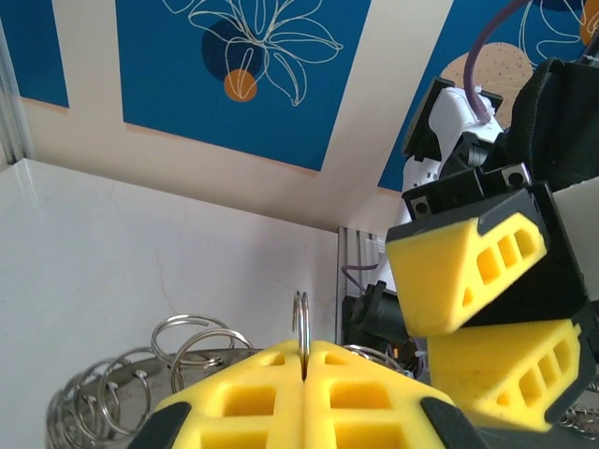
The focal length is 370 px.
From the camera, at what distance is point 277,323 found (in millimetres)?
607

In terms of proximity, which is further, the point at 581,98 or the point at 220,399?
the point at 581,98

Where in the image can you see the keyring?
[188,341]

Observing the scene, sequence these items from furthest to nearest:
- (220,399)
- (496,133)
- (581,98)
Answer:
(496,133) > (581,98) > (220,399)

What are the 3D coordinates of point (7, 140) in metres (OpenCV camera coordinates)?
(-0.617, -0.175, 0.767)

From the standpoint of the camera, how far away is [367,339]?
0.545m

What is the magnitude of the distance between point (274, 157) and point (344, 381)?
713mm

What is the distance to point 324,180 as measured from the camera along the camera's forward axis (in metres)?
0.781

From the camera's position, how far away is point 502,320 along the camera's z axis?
161 millimetres

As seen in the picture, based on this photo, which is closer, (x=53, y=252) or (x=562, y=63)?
(x=562, y=63)

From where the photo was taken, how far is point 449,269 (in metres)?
0.115

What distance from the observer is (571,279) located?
0.149m

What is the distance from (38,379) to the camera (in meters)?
0.460

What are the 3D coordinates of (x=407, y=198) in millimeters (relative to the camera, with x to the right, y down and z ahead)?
(56, -13, 193)

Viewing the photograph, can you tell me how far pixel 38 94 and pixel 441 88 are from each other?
2.484 feet

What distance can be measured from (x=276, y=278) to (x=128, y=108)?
1.474ft

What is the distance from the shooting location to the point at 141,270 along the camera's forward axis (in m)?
0.627

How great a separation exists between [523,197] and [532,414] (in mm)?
74
